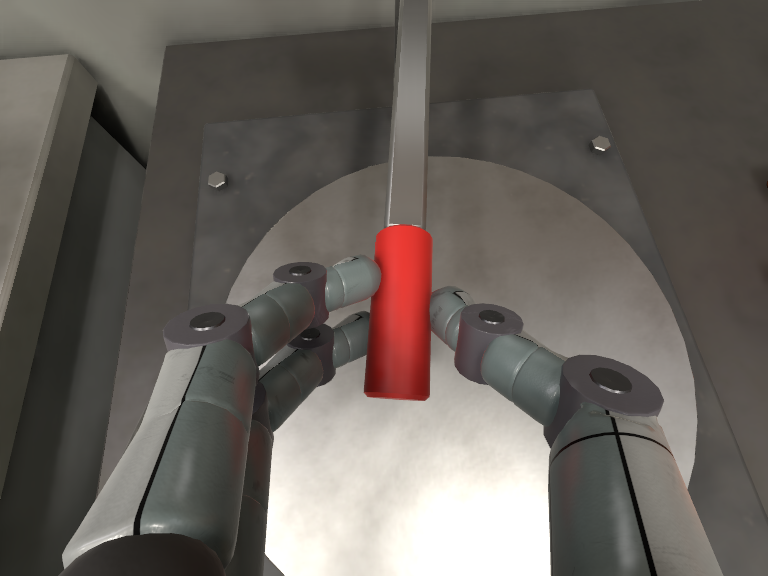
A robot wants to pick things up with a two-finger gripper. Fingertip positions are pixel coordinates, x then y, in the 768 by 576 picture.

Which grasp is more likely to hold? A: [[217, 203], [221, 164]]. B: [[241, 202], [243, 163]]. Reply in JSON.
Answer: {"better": "A", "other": "misses"}

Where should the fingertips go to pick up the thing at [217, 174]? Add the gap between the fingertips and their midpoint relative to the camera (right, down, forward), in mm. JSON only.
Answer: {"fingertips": [[199, 195], [238, 172]], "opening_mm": 37, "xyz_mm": [-136, -86, 283]}

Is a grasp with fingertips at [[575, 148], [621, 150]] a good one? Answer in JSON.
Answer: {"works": true}

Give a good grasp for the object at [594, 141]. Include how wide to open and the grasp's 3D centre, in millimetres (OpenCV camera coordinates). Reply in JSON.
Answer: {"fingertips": [[578, 137], [617, 159]], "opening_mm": 37, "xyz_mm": [181, -118, 290]}

